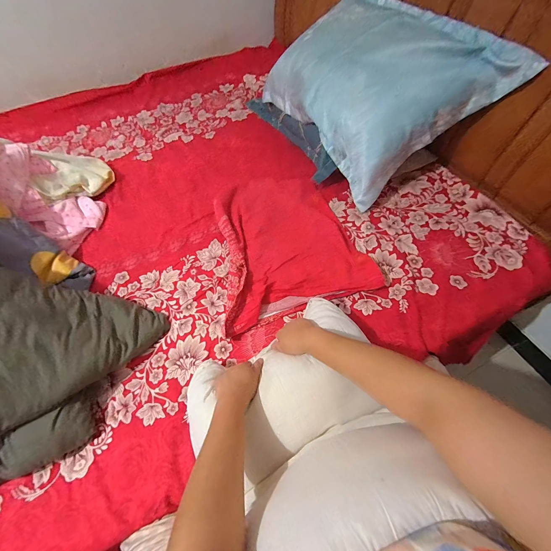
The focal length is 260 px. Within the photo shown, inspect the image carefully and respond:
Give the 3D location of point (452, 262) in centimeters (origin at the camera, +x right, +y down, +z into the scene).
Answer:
(48.9, -3.5, 72.6)

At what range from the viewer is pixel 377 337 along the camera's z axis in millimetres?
636

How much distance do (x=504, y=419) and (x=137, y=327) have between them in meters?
0.716

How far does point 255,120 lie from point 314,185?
52.7cm

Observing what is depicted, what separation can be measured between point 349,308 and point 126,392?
1.925 feet

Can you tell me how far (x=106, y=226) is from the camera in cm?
90.0

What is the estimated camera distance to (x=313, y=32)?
849 millimetres

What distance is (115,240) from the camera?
86.7 centimetres

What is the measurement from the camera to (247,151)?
1076 millimetres

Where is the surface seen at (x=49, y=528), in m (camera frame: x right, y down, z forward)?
(-0.427, 0.479, 0.496)

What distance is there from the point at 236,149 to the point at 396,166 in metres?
0.637

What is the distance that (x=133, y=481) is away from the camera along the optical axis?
0.528 m

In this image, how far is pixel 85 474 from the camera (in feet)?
1.789

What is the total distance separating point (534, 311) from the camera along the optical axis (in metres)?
0.924

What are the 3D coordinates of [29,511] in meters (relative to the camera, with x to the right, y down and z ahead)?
(-0.480, 0.461, 0.513)

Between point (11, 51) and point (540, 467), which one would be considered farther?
point (11, 51)

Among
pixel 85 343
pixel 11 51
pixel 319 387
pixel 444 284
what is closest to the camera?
pixel 319 387

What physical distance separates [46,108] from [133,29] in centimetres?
57.0

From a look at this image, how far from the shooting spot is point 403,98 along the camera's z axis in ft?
2.319

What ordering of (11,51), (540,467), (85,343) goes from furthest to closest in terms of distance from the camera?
(11,51) → (85,343) → (540,467)

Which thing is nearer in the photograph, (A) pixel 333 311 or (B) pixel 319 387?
(B) pixel 319 387

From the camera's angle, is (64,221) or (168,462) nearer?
(168,462)

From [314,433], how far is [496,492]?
10.76 inches
